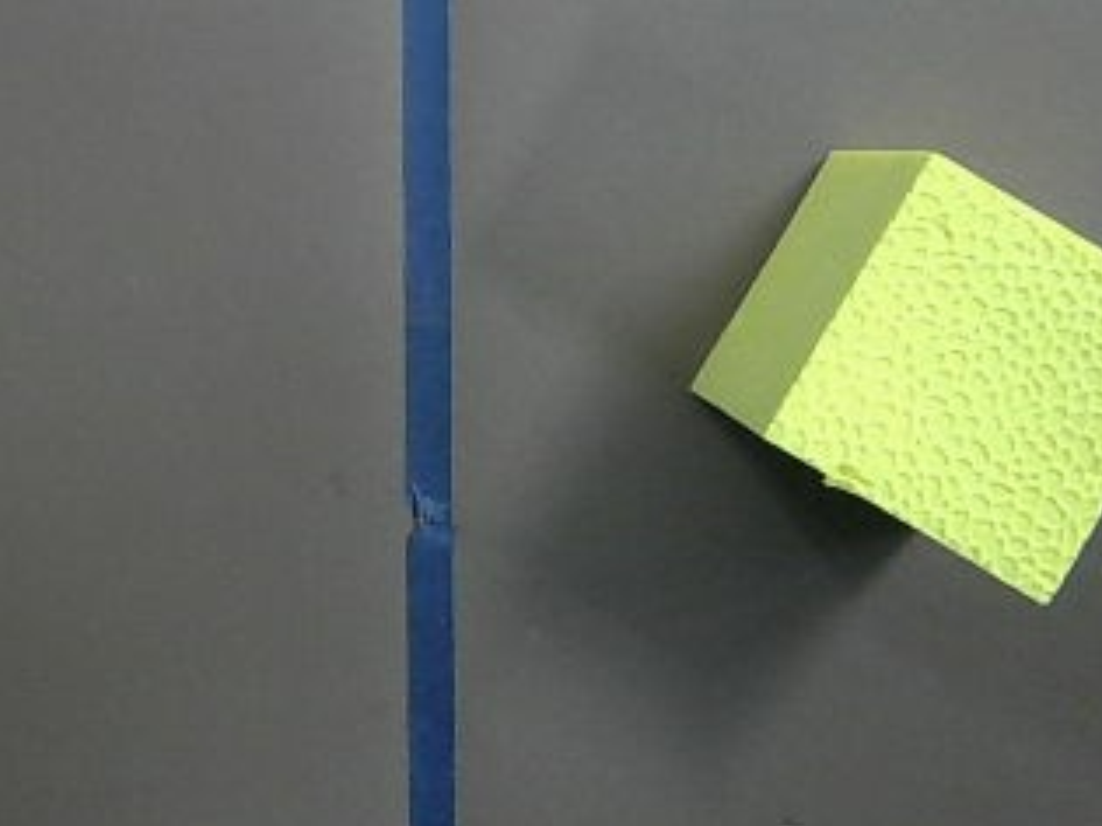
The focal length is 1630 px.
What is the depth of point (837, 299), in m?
0.292
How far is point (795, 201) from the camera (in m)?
0.349
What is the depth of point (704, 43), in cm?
34.8
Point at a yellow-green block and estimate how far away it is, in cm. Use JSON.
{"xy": [949, 351], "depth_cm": 29.0}
